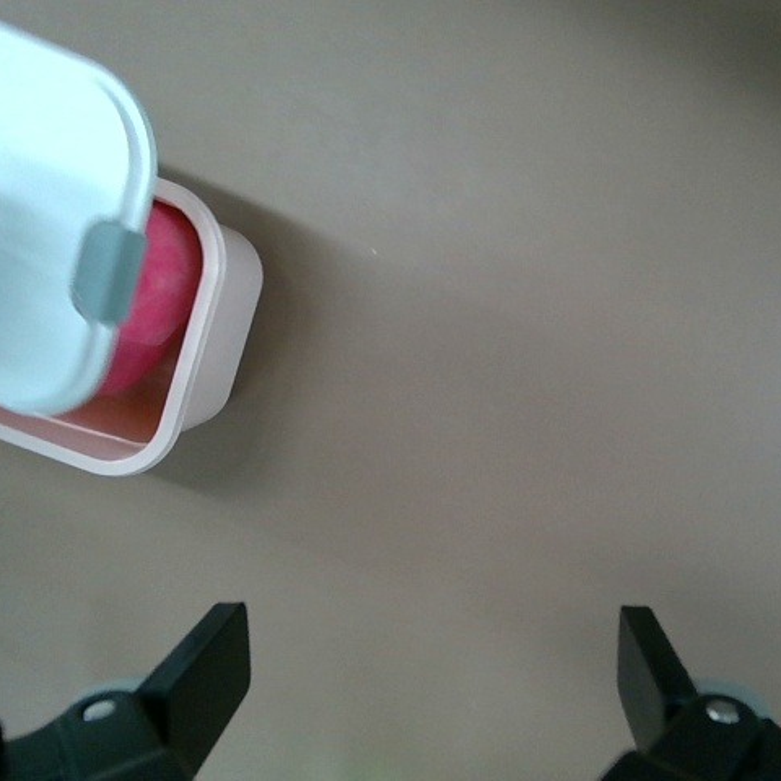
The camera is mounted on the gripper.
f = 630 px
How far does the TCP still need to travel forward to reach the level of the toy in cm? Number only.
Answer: 30
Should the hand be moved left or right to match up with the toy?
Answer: left
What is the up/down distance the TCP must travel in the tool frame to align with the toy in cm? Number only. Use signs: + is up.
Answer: 9
